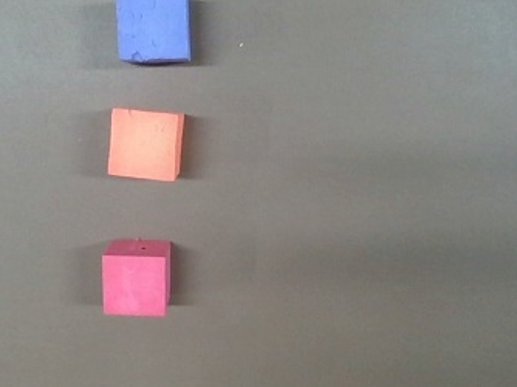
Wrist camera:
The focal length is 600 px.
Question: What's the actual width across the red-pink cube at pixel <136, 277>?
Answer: 0.066 m.

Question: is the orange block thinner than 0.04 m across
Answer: No.

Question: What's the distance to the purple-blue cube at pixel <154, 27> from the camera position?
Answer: 0.520 m.

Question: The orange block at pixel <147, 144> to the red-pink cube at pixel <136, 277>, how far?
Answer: 0.126 m.

